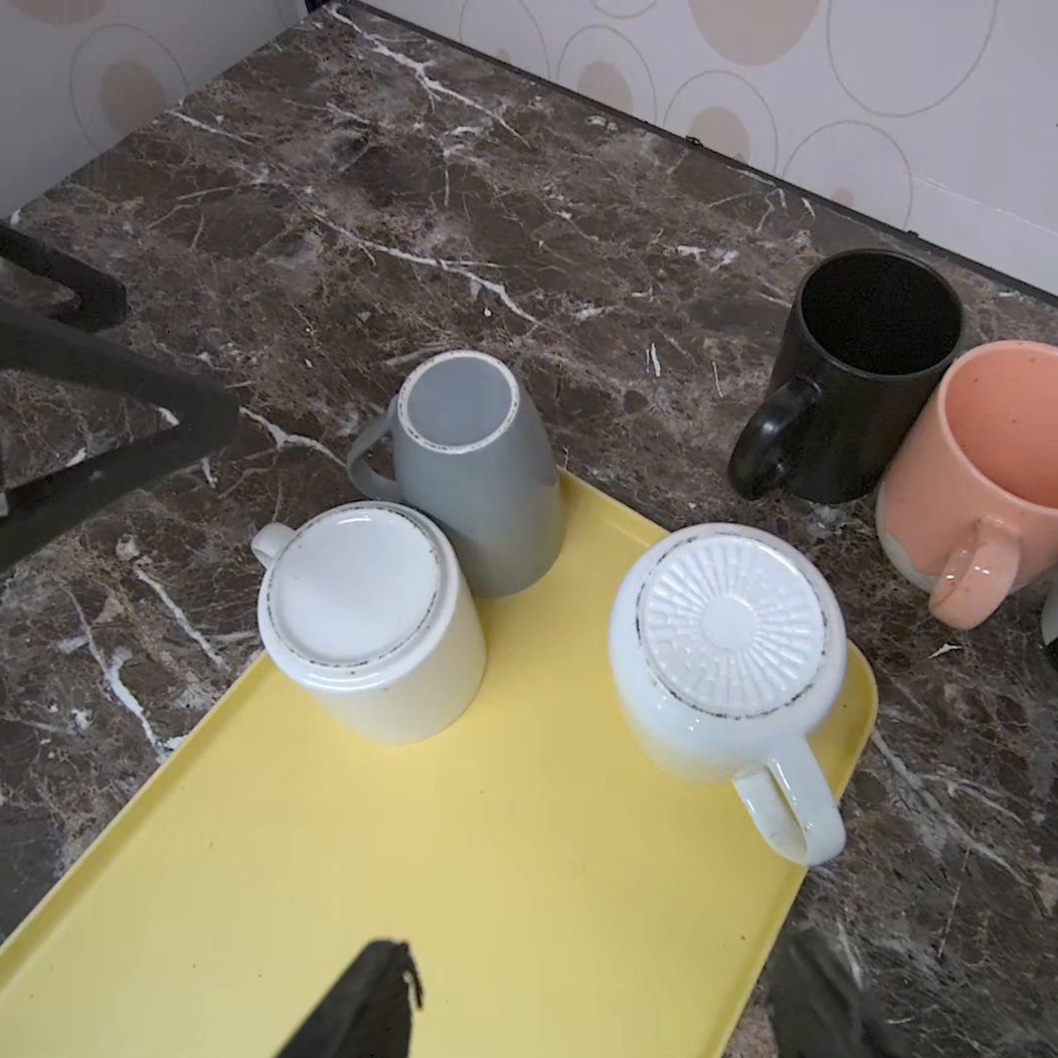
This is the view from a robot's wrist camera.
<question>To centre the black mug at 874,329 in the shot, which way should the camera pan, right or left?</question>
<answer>Right</answer>
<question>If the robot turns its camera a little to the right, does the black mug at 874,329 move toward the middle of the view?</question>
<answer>Yes</answer>
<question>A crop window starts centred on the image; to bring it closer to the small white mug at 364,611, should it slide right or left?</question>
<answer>Left</answer>
